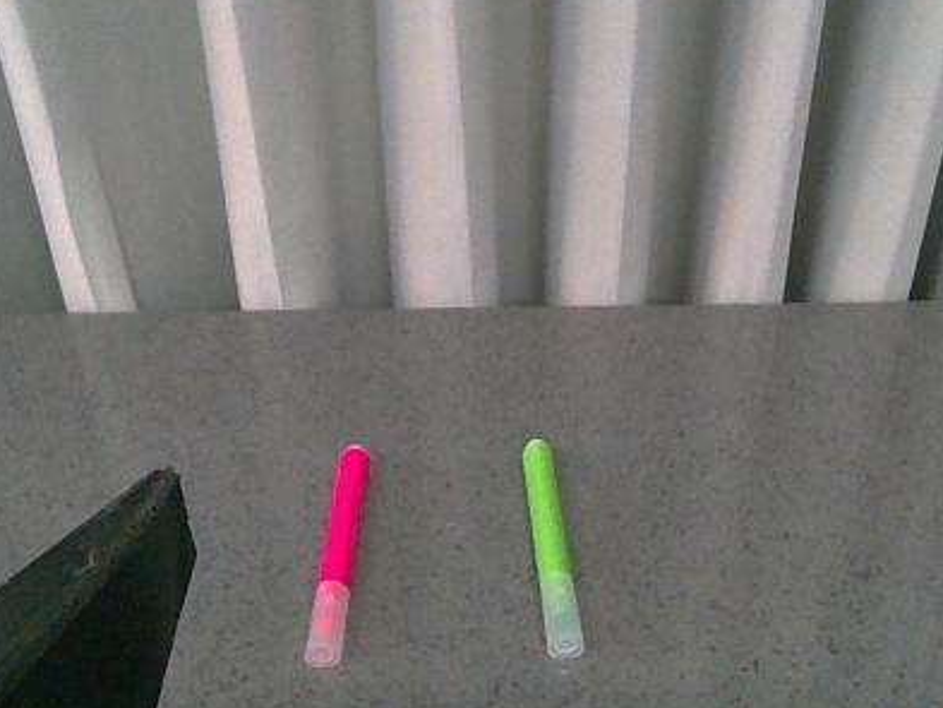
- Give the distance from the end effector fingertips to the pink pen at (332, 598). Answer in m.
- 0.358 m.
- Vertically, in the gripper's view, how far is the lime green pen at (557, 586) from the jaws' center line (m)?
- Down 0.265 m.
- Along the approach direction, how far must the gripper still advance to reach the lime green pen at (557, 586) (m)?
- 0.232 m.
